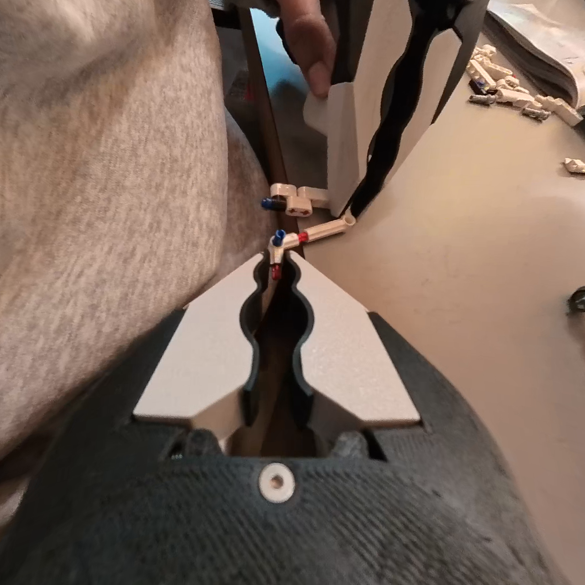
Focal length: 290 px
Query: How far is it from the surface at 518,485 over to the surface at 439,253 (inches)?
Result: The surface at 518,485 and the surface at 439,253 sit about 4.7 in from each other.
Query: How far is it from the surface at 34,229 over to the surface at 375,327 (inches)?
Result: The surface at 34,229 and the surface at 375,327 sit about 4.4 in from each other.
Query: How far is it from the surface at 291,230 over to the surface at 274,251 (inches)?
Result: The surface at 291,230 and the surface at 274,251 sit about 1.0 in from each other.
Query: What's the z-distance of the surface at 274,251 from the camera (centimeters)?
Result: Along the camera's viewing axis, the surface at 274,251 is 14.7 cm out.
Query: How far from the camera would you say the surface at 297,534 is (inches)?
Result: In camera coordinates, the surface at 297,534 has a depth of 1.8 in.
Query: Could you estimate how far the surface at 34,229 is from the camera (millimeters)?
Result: Seen from the camera, the surface at 34,229 lies at a depth of 89 mm.
